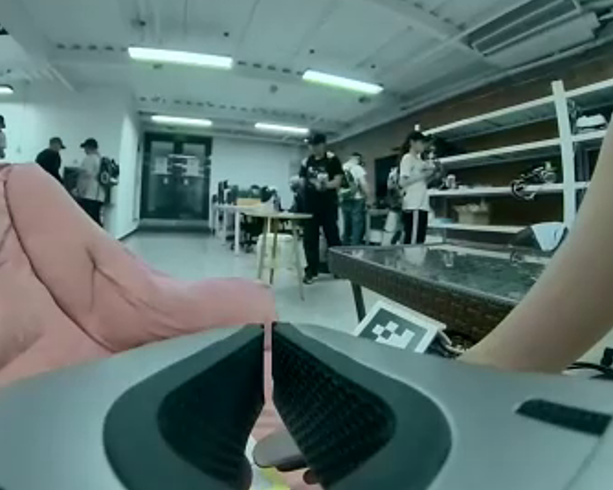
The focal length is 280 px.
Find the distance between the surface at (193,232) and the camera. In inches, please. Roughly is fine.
Roughly 200 inches.
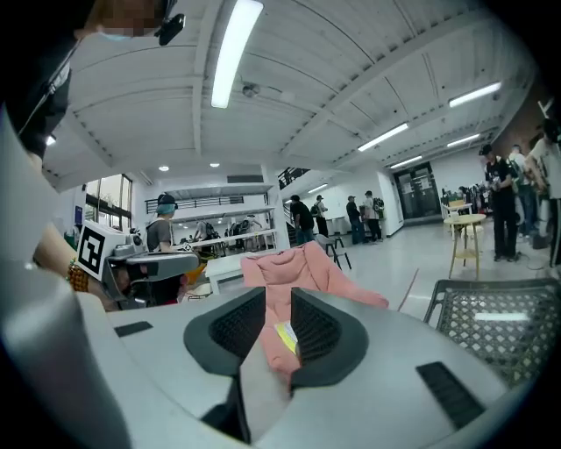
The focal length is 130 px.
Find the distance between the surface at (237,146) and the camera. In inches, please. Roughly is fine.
Roughly 103 inches.
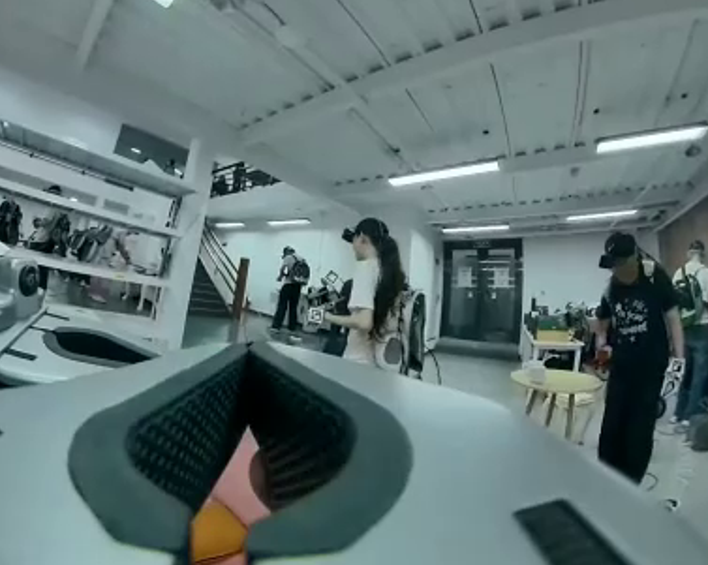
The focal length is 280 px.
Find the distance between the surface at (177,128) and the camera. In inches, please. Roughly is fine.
Roughly 90 inches.
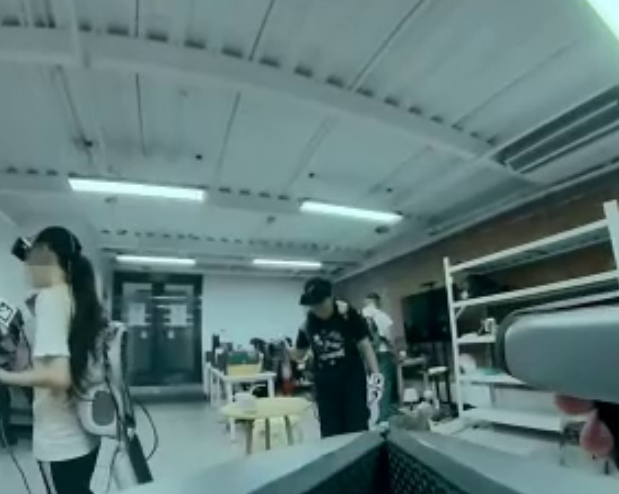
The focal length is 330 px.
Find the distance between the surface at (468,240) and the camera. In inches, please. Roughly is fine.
Roughly 164 inches.
